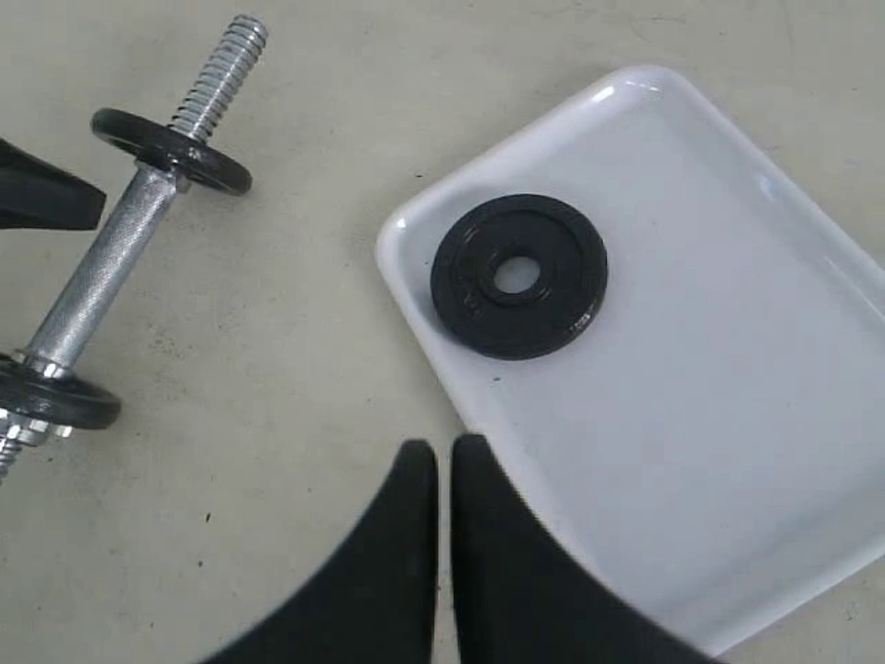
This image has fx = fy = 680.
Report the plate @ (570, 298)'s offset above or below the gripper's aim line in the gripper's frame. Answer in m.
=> down 0.043
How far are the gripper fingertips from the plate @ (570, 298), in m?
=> 0.229
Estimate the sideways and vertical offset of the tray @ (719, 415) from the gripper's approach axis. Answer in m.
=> right 0.129; down 0.084
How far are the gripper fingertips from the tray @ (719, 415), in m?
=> 0.229
